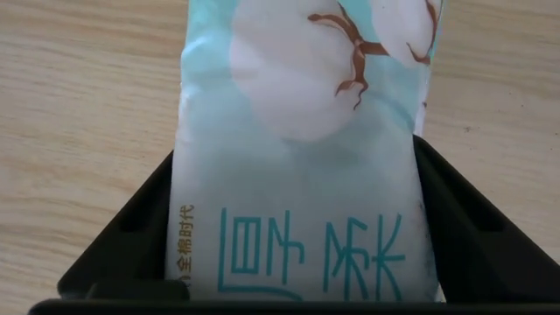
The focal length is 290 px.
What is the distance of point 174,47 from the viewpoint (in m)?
0.167

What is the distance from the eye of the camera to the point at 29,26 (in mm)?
170

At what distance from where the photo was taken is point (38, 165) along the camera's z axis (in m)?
0.159

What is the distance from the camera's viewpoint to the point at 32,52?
6.59 inches

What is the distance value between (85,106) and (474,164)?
224 mm

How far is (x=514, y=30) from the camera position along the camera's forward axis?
0.553ft

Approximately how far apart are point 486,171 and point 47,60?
10.28 inches

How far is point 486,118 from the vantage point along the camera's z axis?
0.163m

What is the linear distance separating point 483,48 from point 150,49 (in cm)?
19.7

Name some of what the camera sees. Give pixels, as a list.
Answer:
- tissue pack (297, 192)

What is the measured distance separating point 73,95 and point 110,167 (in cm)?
4.9

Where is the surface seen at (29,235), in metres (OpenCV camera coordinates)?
(-0.137, 0.043, 0.154)

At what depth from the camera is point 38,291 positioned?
15.1 cm

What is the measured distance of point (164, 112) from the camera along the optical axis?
0.163 meters

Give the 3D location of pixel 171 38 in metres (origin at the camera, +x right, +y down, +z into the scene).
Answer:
(-0.064, -0.070, 0.167)
